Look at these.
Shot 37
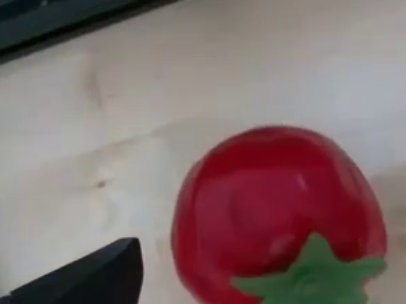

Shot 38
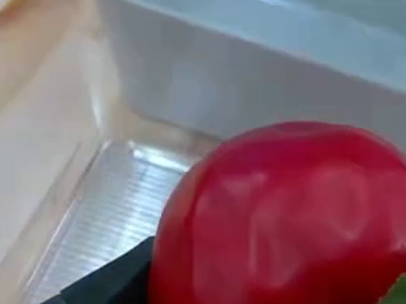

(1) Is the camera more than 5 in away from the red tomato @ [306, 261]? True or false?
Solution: false
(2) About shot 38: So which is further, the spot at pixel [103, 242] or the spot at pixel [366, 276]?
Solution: spot at pixel [103, 242]
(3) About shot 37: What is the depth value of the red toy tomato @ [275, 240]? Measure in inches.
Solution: 4.8
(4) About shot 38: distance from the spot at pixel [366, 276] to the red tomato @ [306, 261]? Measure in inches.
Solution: 0.4
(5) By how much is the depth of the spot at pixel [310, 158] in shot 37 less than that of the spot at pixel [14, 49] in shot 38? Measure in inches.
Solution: 5.8
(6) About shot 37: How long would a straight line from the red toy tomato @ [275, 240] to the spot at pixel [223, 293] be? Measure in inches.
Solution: 0.9
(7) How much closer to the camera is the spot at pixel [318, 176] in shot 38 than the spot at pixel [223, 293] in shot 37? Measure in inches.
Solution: 2.1
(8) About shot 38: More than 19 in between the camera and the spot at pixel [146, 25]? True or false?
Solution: false
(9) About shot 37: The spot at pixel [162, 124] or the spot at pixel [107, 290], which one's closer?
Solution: spot at pixel [107, 290]
